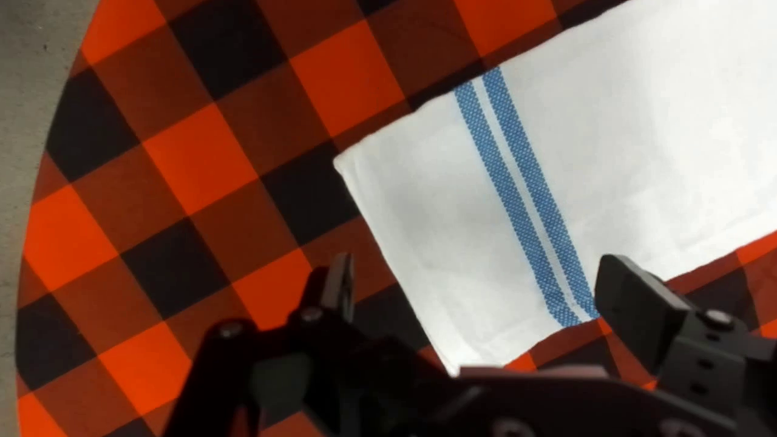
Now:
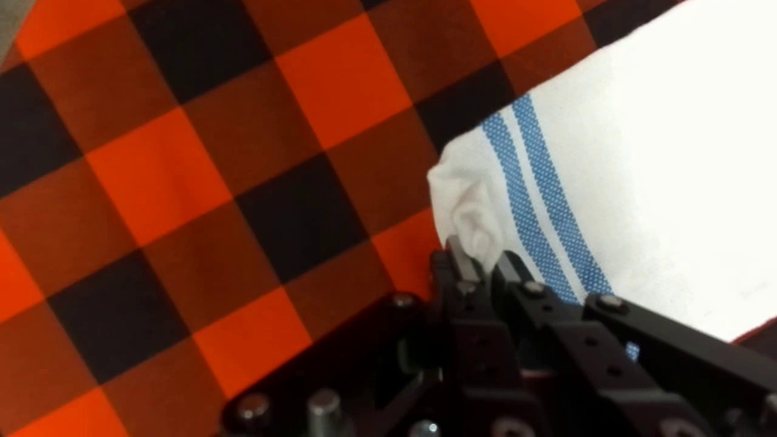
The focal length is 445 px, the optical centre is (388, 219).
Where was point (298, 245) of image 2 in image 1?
[312, 215]
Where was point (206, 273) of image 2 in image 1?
[240, 236]
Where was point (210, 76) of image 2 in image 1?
[237, 76]
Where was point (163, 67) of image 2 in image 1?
[199, 69]
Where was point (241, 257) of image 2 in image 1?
[267, 224]
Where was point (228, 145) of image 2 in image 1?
[253, 134]
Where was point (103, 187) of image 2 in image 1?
[157, 168]
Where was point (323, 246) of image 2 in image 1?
[332, 216]
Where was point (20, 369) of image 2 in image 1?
[104, 306]
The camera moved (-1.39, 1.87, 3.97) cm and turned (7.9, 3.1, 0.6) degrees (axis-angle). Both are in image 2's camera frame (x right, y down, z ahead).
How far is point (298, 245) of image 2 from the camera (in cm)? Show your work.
Same point in image 1: (312, 215)
Lens distortion: small
Without the rotation = (312, 215) rotated by (-7.9, -3.1, -0.6) degrees = (286, 278)
Disparity in y = 278 - 245 = 33 px
Pixels from centre = 278 - 219 = 59 px
Depth = (focal length · move down - pixels from centre · move ahead) / disparity = (445 · 1.87 - 59 · 3.97) / 33 = (832.15 - 234.23) / 33 = 597.92 / 33 = 18.1 cm
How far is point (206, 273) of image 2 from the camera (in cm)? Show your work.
Same point in image 1: (240, 236)
Lens distortion: small
Without the rotation = (240, 236) rotated by (-7.9, -3.1, -0.6) degrees = (211, 301)
Disparity in y = 301 - 273 = 28 px
Pixels from centre = 301 - 219 = 82 px
Depth = (focal length · move down - pixels from centre · move ahead) / disparity = (445 · 1.87 - 82 · 3.97) / 28 = (832.15 - 325.54) / 28 = 506.61 / 28 = 18.1 cm
